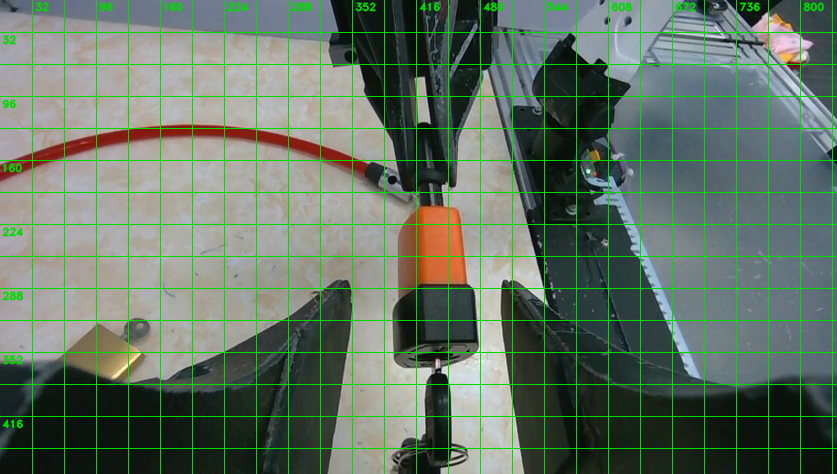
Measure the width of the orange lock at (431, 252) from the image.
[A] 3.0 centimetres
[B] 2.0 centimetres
[B] 2.0 centimetres
